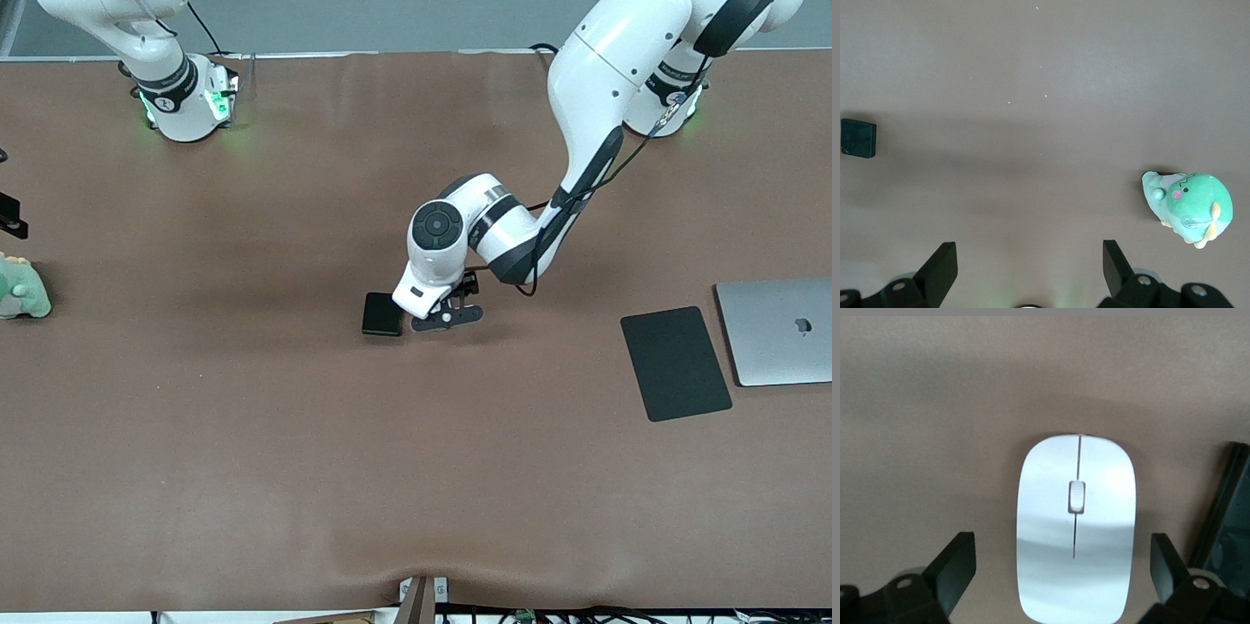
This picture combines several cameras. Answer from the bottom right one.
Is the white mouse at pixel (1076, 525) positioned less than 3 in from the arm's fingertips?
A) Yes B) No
A

